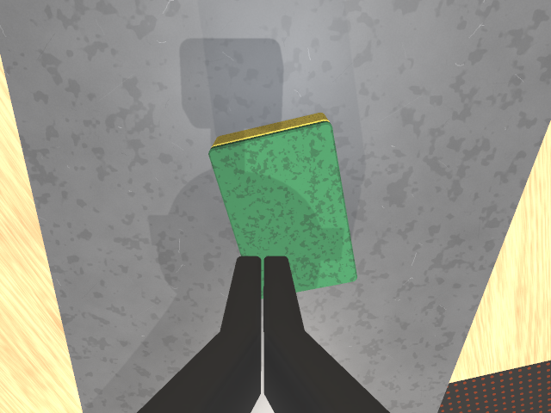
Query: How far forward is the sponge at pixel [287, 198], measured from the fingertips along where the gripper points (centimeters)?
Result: 10.3 cm or so.
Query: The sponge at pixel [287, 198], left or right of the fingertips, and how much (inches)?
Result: Maybe 0.6 in to the right.
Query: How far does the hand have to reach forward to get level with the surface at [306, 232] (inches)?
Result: 4.0 in along the approach axis.
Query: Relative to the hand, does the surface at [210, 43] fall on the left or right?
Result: Left, I think.
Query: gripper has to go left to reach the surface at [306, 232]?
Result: Nope
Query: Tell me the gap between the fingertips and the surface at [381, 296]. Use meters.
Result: It's 0.194 m.
